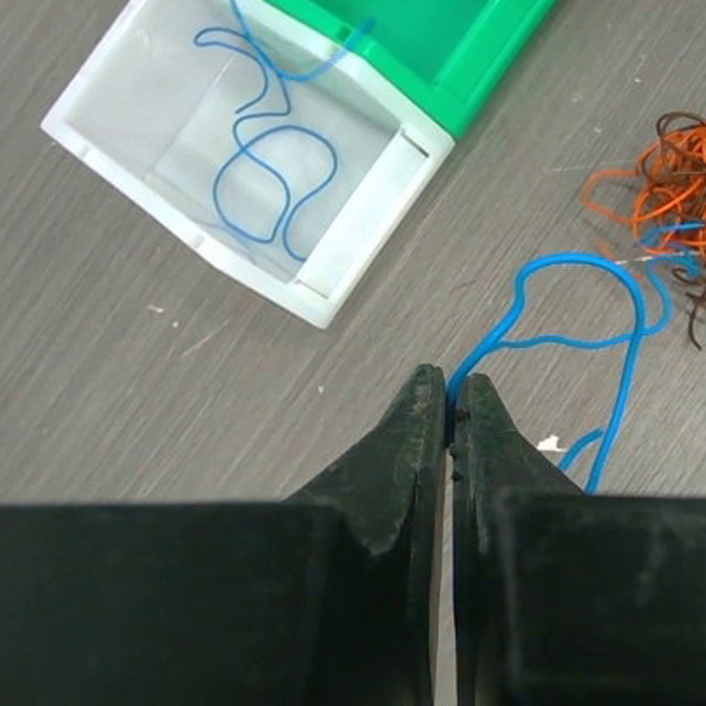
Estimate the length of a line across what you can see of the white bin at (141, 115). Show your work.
Actual span ~ 18.5 cm
Opposite edges: (106, 35), (389, 234)
Apparent span = sqrt((389 - 106)**2 + (234 - 35)**2) = 346 px
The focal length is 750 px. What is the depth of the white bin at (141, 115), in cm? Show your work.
Depth = focal length * actual span / apparent span = 750 * 18.5 / 346 = 40.1 cm
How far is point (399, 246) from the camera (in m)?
0.42
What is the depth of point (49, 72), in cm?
50.5
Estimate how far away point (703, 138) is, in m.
0.35
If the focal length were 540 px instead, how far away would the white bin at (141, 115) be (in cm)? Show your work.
Depth = focal length * actual span / apparent span = 540 * 18.5 / 346 = 28.9 cm
